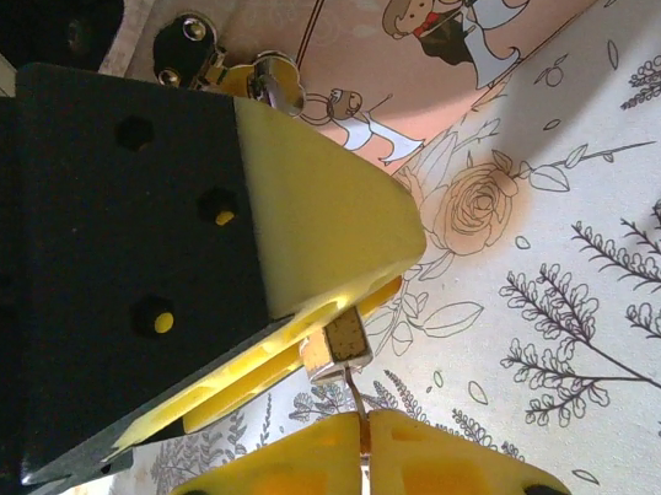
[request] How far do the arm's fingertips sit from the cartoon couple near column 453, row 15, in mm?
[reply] 100
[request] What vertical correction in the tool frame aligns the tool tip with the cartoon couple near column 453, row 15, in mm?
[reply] up 75
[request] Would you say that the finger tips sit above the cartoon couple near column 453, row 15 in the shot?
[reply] no
